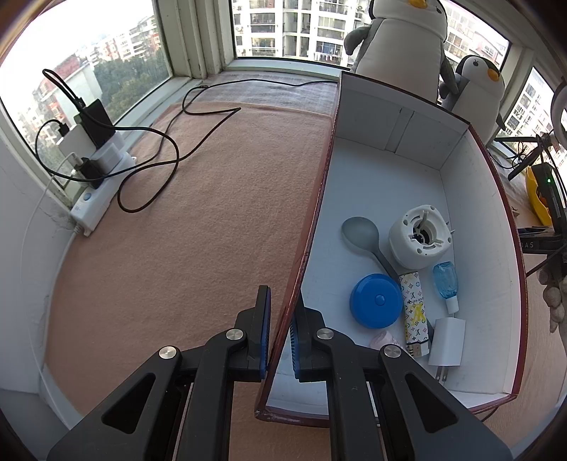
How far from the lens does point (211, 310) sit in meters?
0.18

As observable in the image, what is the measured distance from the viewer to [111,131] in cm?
21.5

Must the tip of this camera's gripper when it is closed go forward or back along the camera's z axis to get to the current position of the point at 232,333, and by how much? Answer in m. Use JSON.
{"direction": "back", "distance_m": 0.050}

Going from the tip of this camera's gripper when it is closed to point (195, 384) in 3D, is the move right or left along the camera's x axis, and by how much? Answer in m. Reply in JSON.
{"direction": "left", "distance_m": 0.026}

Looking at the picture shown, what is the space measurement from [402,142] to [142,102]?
47.7cm

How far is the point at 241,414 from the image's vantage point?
0.14 m

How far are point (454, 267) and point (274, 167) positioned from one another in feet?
0.83

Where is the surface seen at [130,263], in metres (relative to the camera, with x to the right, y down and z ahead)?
(-0.163, 0.030, 0.198)

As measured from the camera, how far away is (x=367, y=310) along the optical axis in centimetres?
16.8

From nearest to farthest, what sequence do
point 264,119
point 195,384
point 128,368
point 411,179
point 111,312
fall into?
point 195,384 < point 128,368 < point 111,312 < point 411,179 < point 264,119

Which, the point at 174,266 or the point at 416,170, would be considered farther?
the point at 416,170

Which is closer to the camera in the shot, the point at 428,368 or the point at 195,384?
the point at 195,384

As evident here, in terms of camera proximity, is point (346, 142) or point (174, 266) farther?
point (346, 142)

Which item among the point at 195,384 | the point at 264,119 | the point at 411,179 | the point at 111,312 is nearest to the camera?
the point at 195,384

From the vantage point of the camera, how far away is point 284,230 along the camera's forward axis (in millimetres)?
217

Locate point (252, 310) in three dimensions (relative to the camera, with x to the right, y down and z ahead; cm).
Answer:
(-1.3, 3.6, 10.0)

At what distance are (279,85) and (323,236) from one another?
346 mm

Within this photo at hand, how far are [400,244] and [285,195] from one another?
0.428ft

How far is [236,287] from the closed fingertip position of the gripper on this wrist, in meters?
0.07

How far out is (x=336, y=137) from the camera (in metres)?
0.28

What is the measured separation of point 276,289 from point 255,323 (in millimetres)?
103

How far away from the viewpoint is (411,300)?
0.546 ft

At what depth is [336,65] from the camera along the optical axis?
1.235ft

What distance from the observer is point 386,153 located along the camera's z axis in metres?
0.28

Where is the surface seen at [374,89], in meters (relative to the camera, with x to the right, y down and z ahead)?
(0.115, -0.176, 0.201)

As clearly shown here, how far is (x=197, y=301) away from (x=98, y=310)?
13.0 centimetres

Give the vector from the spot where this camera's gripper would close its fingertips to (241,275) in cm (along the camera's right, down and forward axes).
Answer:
(-3.4, 0.1, 6.6)
